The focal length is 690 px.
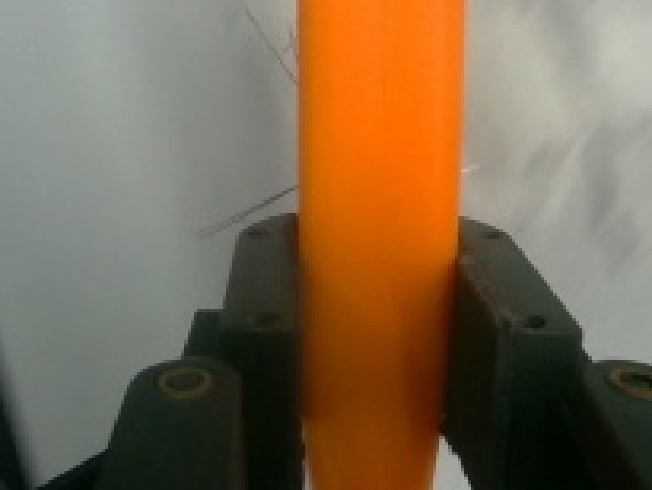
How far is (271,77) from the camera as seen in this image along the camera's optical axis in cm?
21.6

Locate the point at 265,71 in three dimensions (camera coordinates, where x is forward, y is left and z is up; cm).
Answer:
(21.7, 1.9, 5.5)

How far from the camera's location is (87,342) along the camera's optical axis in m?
0.206

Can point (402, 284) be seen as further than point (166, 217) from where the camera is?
No

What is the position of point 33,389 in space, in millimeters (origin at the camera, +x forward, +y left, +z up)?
(206, 88, -44)

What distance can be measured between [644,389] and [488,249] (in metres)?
0.030

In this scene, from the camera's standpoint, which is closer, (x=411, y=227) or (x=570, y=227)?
(x=411, y=227)

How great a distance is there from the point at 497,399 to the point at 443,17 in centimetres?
4.6

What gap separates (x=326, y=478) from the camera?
0.097 meters

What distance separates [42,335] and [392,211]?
0.155m

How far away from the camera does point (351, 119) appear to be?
86 millimetres

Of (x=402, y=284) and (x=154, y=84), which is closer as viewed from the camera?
(x=402, y=284)

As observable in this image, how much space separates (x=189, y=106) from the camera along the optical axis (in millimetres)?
215

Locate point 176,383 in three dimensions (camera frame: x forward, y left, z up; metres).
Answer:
(0.074, 0.016, -0.015)

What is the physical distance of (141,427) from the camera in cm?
6.5

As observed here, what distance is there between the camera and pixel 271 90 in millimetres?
216

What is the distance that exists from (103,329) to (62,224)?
0.116 ft

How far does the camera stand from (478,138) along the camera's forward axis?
213 mm

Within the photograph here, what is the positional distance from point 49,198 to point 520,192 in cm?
14.5

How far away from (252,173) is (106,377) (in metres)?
0.075

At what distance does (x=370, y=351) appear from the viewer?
0.092m
